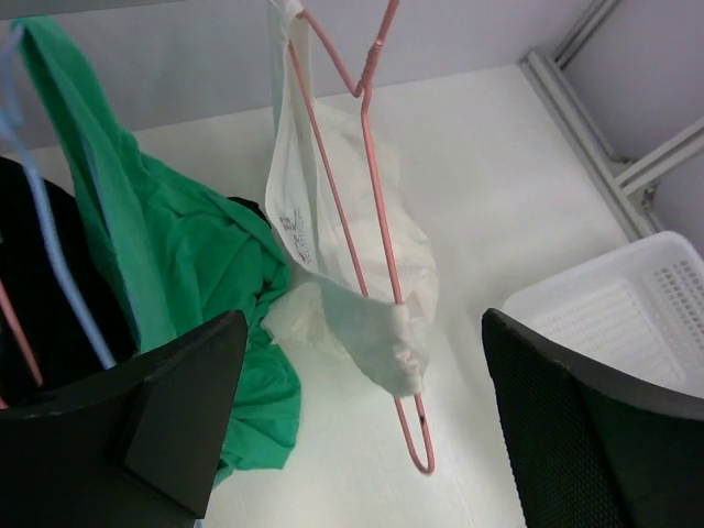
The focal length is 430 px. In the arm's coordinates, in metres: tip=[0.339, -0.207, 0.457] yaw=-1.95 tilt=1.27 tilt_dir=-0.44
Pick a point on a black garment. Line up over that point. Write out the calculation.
Black garment: pixel (67, 358)
Where the gripper would land: (298, 407)
Gap right in the picture ≈ -0.187 m
Gap up in the picture ≈ 0.017 m
Picture right, in the arm's axes = (cos(yaw), sin(yaw)) = (cos(-1.95), sin(-1.95)) = (-0.370, -0.929)
Picture up, in the arm's axes = (-sin(yaw), cos(yaw)) = (0.929, -0.370)
Move = gap right · picture right + gap up · picture up = -0.187 · (-0.370, -0.929) + 0.017 · (0.929, -0.370) = (0.085, 0.167) m
New position = tip + move = (0.339, -0.207) + (0.085, 0.167) = (0.424, -0.040) m
Distance to move = √(0.085² + 0.167²) = 0.187 m
Lined up before moving (within 0.02 m)? 0.187 ≥ 0.02, so no
